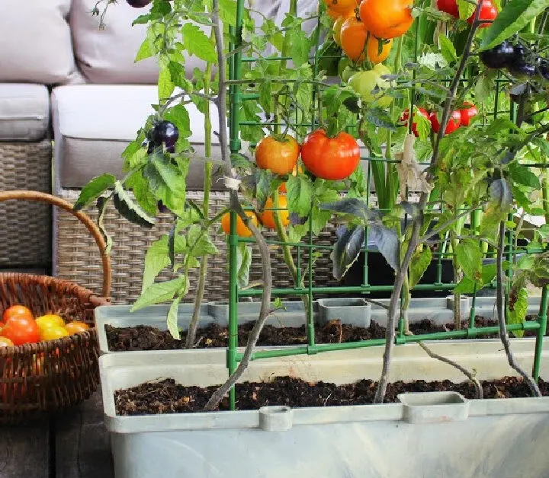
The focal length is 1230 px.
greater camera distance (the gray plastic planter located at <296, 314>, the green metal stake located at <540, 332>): the gray plastic planter
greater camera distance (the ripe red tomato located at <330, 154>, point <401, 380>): point <401, 380>
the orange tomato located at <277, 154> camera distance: 4.9 feet
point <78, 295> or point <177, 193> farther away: point <78, 295>
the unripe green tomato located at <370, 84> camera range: 4.9 feet
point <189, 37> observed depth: 5.2 feet
